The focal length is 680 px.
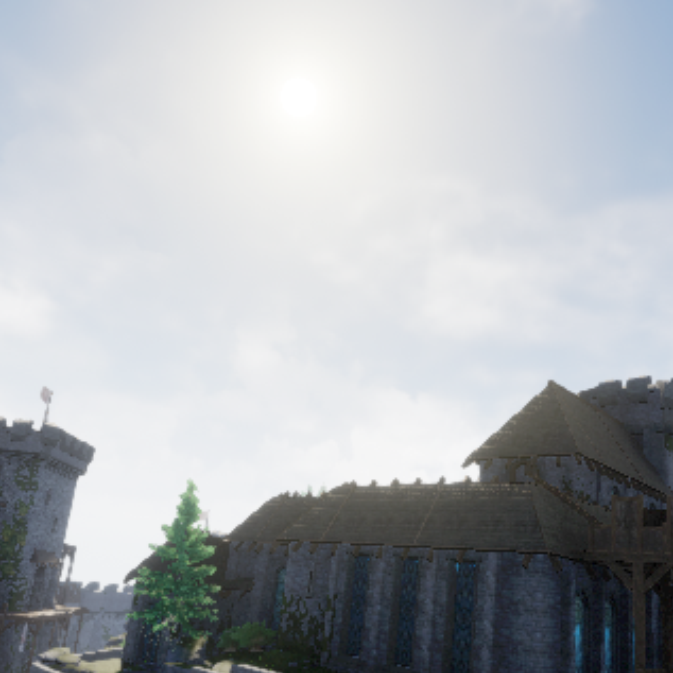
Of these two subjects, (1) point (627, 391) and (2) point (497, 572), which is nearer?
(2) point (497, 572)

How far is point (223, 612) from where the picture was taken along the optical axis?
4219 cm

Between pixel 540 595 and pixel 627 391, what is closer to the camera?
pixel 540 595

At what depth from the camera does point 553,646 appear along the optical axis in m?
25.6

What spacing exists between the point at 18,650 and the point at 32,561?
25.9ft

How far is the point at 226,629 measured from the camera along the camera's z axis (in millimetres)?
39567

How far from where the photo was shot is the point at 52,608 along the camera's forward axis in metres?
66.9

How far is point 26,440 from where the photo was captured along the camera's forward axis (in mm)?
64455

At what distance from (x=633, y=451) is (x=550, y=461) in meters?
12.6

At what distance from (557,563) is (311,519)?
14377mm

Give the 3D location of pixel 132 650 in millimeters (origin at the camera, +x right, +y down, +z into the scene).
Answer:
(-13136, 20660, 42555)

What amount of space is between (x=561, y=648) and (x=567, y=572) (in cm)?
302

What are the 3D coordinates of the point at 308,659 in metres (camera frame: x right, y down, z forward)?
(-1.31, 16.17, 32.18)

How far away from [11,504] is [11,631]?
11.4 meters

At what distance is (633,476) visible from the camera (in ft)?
133

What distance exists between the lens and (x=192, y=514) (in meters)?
36.9

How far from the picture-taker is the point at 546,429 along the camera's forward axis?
3838 centimetres

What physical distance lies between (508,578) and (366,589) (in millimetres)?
7451

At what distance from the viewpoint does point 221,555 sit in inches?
1750

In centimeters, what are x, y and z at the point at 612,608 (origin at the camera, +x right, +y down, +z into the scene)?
(1288, 1280, 3004)
